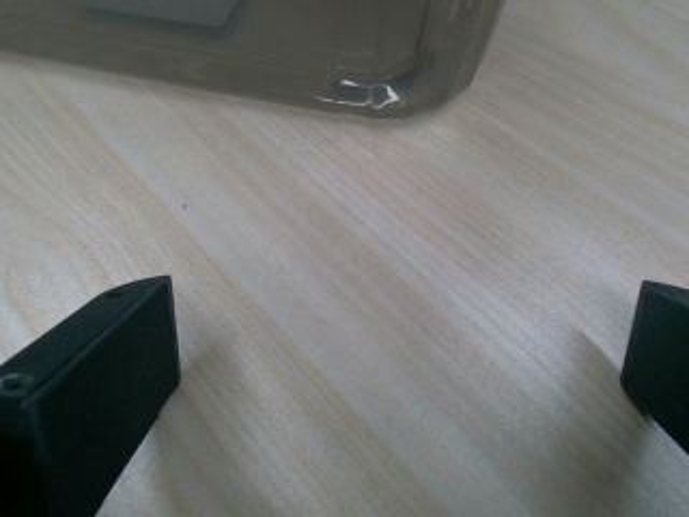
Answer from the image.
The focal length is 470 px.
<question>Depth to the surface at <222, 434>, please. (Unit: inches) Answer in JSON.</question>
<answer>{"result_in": 3.6}</answer>
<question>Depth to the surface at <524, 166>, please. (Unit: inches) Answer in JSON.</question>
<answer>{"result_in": 4.8}</answer>
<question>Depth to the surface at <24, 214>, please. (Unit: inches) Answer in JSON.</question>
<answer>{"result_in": 4.6}</answer>
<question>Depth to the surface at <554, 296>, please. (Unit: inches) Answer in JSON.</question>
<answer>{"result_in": 4.1}</answer>
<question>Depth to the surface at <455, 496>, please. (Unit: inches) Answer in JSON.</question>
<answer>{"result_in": 3.4}</answer>
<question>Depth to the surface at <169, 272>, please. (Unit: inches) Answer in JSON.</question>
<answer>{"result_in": 4.3}</answer>
